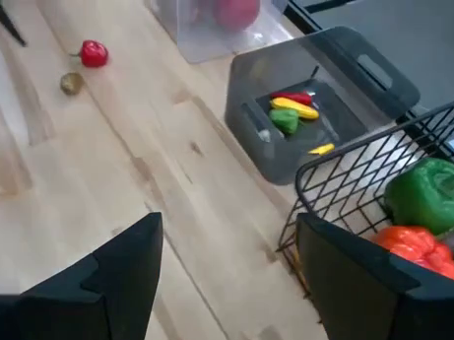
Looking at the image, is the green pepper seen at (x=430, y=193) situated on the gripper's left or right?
Right.
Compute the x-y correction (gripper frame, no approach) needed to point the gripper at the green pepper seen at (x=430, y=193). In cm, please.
20.6cm to the right; 6.9cm down.
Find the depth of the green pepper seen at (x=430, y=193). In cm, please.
About 30.7cm.
